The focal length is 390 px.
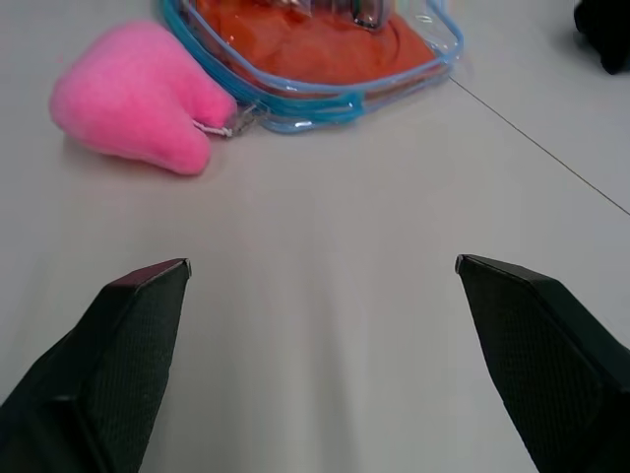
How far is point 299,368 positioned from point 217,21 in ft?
0.857

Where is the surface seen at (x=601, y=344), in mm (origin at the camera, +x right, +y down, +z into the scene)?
(47, 17, 60)

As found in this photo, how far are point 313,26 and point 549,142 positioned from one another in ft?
0.682

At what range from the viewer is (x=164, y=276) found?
0.086m

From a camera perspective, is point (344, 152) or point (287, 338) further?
point (344, 152)

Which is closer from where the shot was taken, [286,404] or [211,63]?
[286,404]

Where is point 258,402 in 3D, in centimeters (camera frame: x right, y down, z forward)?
(-2.3, 7.6, 17.5)

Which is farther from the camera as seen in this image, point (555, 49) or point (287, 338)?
point (555, 49)

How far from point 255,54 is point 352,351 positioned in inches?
8.45

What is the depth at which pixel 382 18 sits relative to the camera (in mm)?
319

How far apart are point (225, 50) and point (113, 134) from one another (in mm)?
106

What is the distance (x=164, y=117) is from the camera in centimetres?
21.6

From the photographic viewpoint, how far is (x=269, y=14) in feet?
1.022

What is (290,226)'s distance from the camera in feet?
0.757

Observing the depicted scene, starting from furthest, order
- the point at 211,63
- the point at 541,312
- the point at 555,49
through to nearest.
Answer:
the point at 555,49, the point at 211,63, the point at 541,312

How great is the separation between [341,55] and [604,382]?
0.940 feet

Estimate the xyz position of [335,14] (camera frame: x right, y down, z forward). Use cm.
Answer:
(2.2, -18.7, 32.2)

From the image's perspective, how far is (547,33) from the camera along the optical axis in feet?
1.250

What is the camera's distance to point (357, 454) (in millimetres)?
165

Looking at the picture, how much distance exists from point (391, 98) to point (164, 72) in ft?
0.551

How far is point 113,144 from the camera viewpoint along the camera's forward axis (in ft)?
0.679

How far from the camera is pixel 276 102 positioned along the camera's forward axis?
0.853 feet

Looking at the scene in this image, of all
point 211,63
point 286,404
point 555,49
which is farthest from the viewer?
point 555,49
